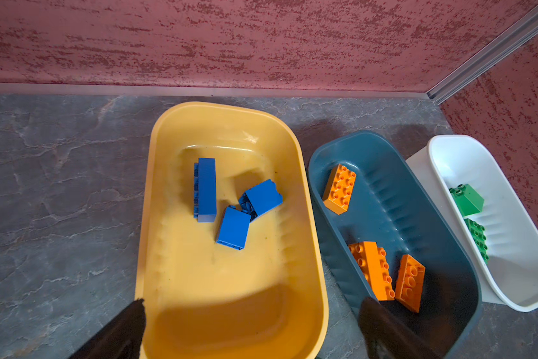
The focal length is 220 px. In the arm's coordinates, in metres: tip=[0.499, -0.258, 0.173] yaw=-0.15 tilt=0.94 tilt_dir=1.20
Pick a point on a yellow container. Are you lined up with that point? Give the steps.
Yellow container: at (236, 307)
Where the gripper would land if it went straight down: (209, 304)
Error right in the image ≈ 0.029 m
Error up in the image ≈ -0.004 m
Image right, in the arm's axes = (cos(yaw), sin(yaw)) = (cos(-0.15), sin(-0.15)) = (0.989, -0.149)
Image up, in the arm's axes = (-sin(yaw), cos(yaw)) = (0.149, 0.989)
Move = error right · image right + error up · image up = 0.029 · (0.989, -0.149) + (-0.004) · (0.149, 0.989) = (0.028, -0.008) m
Goal = tip + move = (0.499, -0.258) + (0.028, -0.008) = (0.527, -0.266) m
Distance to move = √(0.028² + (-0.008)²) = 0.029 m
Lined up (within 0.02 m)? 0.029 ≥ 0.02, so no
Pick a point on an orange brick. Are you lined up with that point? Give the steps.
Orange brick: at (410, 281)
Where the gripper would land if it went straight down: (209, 304)
Error right in the image ≈ 0.276 m
Error up in the image ≈ 0.020 m
Image right, in the arm's axes = (cos(yaw), sin(yaw)) = (cos(-0.15), sin(-0.15)) = (0.989, -0.149)
Image up, in the arm's axes = (-sin(yaw), cos(yaw)) = (0.149, 0.989)
Move = error right · image right + error up · image up = 0.276 · (0.989, -0.149) + 0.020 · (0.149, 0.989) = (0.276, -0.021) m
Goal = tip + move = (0.499, -0.258) + (0.276, -0.021) = (0.775, -0.279) m
Distance to move = √(0.276² + (-0.021)²) = 0.277 m
Lined up (within 0.02 m)? 0.277 ≥ 0.02, so no
